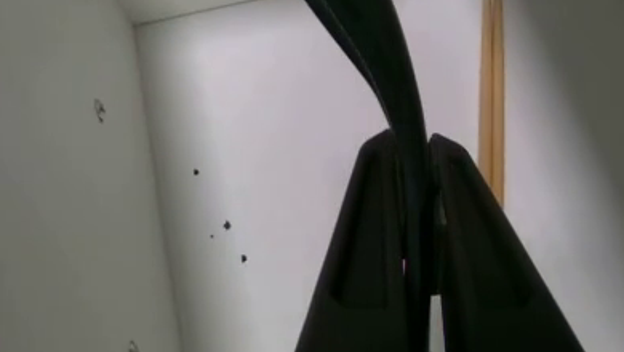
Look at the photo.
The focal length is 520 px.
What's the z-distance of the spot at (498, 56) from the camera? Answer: 26.8 cm
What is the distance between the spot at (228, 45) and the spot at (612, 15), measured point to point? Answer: 21.6 cm
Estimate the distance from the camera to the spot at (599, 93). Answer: 25.5 cm
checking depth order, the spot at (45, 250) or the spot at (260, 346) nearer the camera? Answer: The spot at (45, 250)
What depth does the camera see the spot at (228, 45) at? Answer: 29.7 cm
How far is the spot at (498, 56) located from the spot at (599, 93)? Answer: 5.6 cm
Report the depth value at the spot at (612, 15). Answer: 26.9 cm
